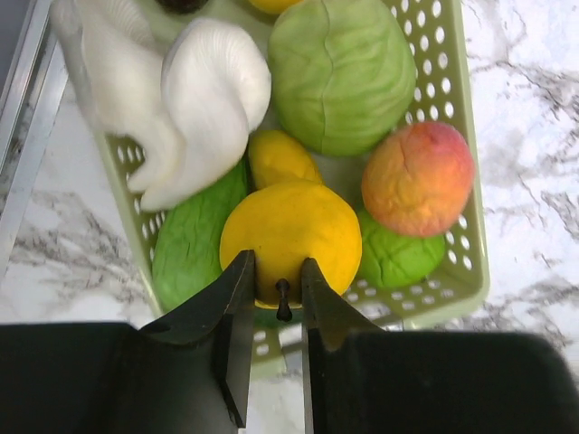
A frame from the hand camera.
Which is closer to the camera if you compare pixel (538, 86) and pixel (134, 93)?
Pixel (134, 93).
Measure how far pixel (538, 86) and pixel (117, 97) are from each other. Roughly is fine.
34 centimeters.
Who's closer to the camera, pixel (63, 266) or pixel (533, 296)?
Pixel (63, 266).
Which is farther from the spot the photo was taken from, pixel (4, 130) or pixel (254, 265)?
Pixel (4, 130).
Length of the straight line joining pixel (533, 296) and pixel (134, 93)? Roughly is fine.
38 centimeters.
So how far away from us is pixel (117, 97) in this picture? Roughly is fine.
15 centimeters.
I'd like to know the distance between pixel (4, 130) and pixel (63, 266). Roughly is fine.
11 centimeters.
